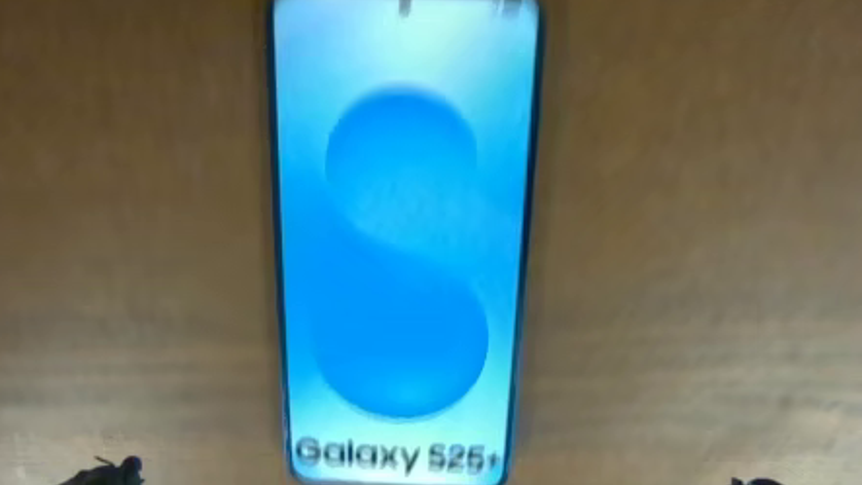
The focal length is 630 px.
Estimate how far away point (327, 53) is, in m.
0.174
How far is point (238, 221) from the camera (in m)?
0.197
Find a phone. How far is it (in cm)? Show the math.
Location: (403, 67)
Edge pixels: (277, 233), (528, 233)
Span in the image = 528 - 277 = 251 px
True span ~ 7.5 cm
Distance = focal length * true span / span in the image = 630 * 7.5 / 251 = 18.8 cm
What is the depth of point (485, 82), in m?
0.175
